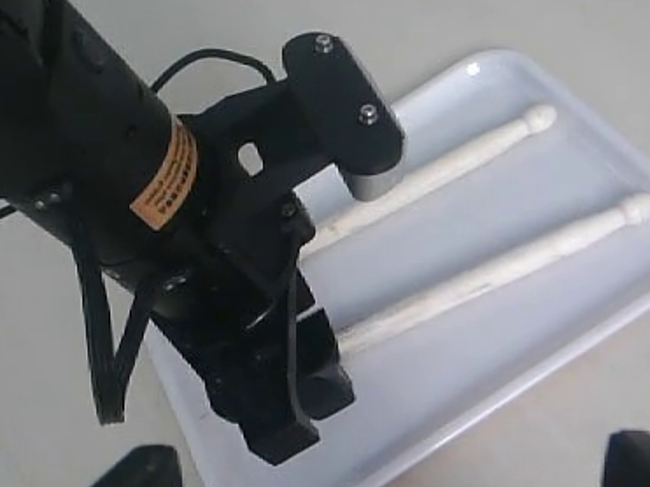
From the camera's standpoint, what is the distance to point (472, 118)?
0.477 metres

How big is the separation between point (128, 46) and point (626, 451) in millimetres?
585

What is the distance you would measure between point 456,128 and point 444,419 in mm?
173

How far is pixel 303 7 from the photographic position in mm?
589

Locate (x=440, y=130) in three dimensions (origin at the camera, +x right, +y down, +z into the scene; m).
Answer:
(0.065, -0.063, 0.480)

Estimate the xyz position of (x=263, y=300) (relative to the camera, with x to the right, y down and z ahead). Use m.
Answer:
(-0.022, 0.021, 0.312)

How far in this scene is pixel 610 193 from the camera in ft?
1.363

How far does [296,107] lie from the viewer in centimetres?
29.6

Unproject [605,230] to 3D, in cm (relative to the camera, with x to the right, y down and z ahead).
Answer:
(13.3, -0.6, 40.3)

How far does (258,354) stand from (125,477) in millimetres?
212

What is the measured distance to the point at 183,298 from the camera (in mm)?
306

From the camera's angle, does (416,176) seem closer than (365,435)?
No

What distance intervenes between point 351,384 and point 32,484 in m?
0.175

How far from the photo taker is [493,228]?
429 millimetres

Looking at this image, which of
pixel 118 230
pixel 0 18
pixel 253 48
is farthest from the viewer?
pixel 253 48

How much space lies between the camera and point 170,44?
62.1 cm

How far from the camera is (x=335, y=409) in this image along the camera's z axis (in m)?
0.380

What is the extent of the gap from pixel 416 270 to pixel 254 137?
15.6 cm

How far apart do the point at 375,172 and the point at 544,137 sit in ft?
0.647

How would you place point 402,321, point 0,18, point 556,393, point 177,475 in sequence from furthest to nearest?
point 402,321, point 556,393, point 0,18, point 177,475

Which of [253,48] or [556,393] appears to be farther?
[253,48]

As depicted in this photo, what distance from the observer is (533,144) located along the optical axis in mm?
450

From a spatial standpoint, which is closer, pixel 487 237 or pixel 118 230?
pixel 118 230
